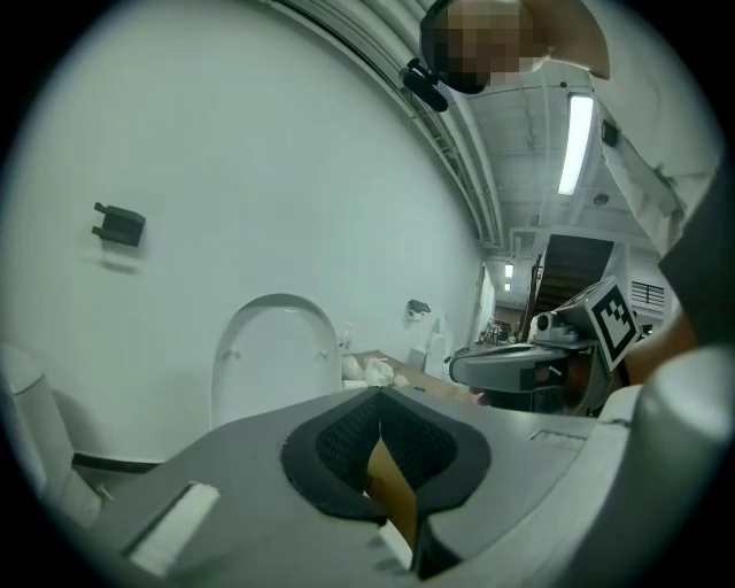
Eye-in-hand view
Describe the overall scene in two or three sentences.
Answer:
A wide fisheye view shows an indoor space with a plain pale wall, a raised white toilet lid and exposed pipes along the ceiling. A grey device with a dark, padded opening fills the foreground, and a person with a blurred face leans in from the upper right. Farther back are bright strip lights, a dark staircase-like structure and some equipment carrying a black-and-white marker.
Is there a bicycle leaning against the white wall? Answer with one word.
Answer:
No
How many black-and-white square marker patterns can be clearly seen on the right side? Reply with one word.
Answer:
One
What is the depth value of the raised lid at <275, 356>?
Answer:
About 1.4 feet
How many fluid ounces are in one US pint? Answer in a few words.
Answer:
16 fluid ounces
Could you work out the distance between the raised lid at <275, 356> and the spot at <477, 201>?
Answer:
About 8.8 feet
